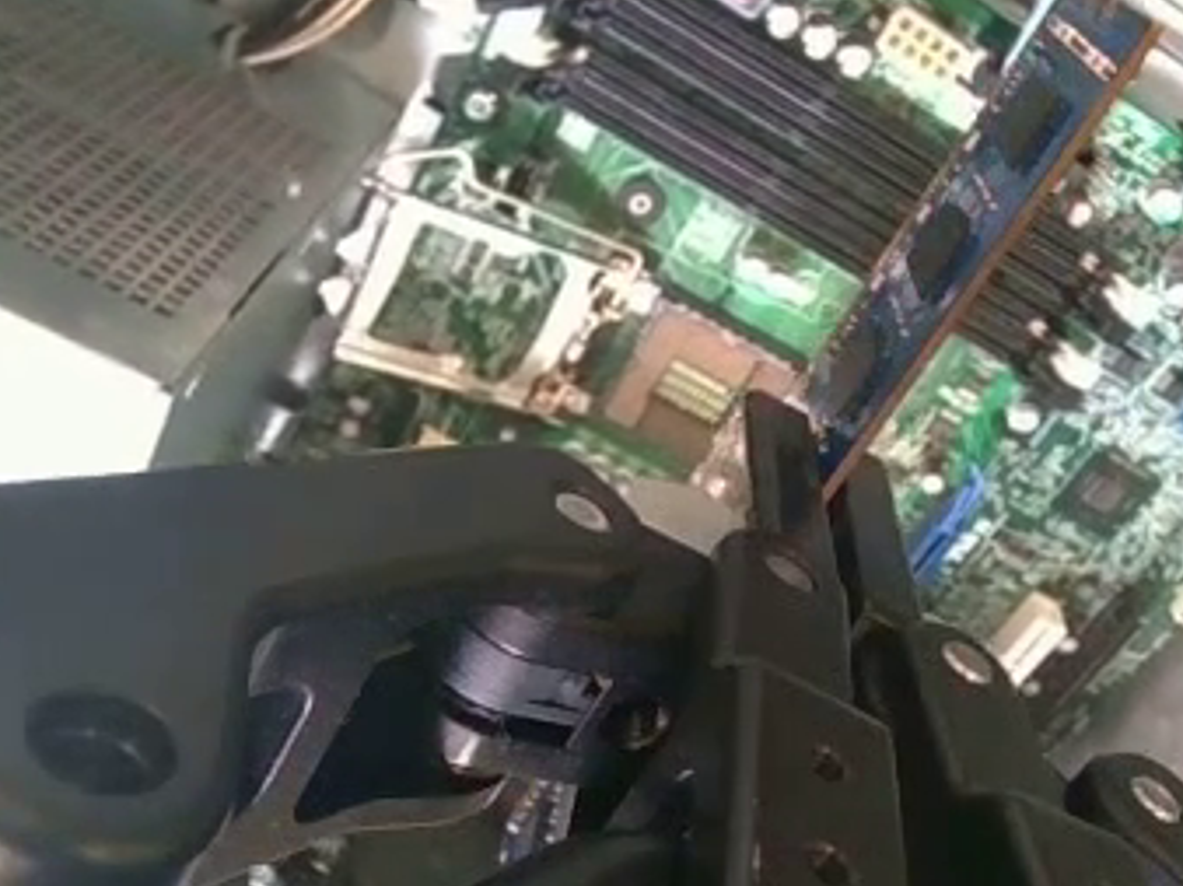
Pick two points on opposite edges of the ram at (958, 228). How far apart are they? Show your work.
Physical size ≈ 5.1 cm
Opposite edges: (825, 430), (1110, 1)
Apparent size = sqrt((1110 - 825)^2 + (430 - 1)^2) = 515 px
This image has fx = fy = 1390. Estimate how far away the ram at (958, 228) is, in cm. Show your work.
Distance from the camera = focal length * physical size / apparent size = 1390 * 5.1 / 515 = 13.8 cm
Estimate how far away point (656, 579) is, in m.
0.119
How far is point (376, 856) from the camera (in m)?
0.315
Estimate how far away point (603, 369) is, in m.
0.358
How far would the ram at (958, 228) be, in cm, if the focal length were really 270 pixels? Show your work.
Distance from the camera = focal length * physical size / apparent size = 270 * 5.1 / 515 = 2.7 cm
